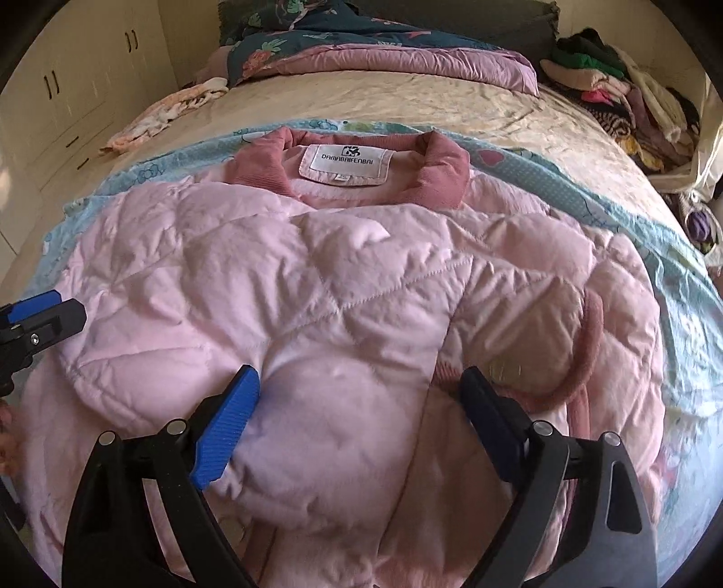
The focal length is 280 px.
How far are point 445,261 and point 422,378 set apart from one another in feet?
0.179

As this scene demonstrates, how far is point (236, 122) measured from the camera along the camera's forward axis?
1.458 ft

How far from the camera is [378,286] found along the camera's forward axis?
0.113m

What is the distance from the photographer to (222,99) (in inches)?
26.34

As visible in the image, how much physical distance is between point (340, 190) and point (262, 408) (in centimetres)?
19.9

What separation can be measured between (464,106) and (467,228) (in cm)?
50.3

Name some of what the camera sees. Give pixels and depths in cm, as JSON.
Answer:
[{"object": "pink quilted jacket", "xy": [316, 290], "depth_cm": 11.1}, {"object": "fuzzy cuff", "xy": [592, 326], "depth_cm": 8.8}]

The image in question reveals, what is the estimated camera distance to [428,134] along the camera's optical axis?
9.99 inches

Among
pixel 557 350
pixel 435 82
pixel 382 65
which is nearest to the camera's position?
pixel 557 350

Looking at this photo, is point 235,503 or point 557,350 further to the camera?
point 557,350

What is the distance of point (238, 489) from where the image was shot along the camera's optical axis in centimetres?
7.1

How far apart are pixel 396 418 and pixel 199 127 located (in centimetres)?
71.1

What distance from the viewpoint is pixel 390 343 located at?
104 millimetres

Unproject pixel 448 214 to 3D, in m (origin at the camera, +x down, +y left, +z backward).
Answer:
(-0.054, -0.058, -0.168)

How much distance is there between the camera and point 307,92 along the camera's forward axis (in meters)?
0.541

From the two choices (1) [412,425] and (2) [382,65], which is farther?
(2) [382,65]

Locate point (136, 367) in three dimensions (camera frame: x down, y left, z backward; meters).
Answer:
(0.028, 0.090, -0.082)

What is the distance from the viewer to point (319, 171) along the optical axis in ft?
0.807
